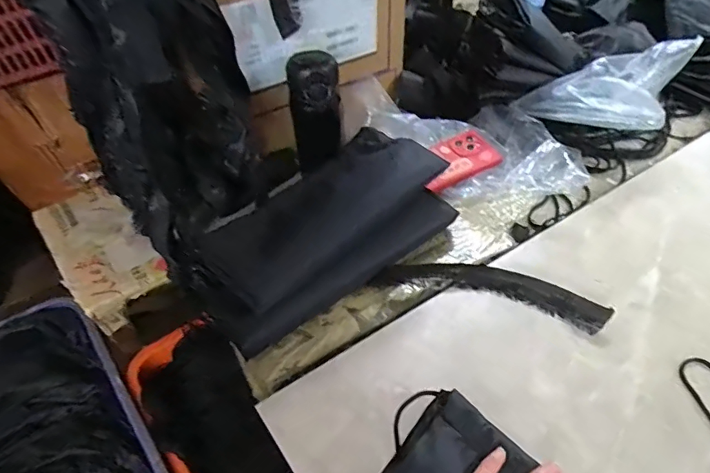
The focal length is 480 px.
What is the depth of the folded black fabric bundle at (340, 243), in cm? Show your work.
Edge pixels: (206, 313), (441, 159)
Physical size ~ 32.2 cm
Size in the image = sqrt((441 - 206)**2 + (313 - 159)**2) = 281 px
Depth = focal length * physical size / size in the image = 480 * 32.2 / 281 = 55.0 cm
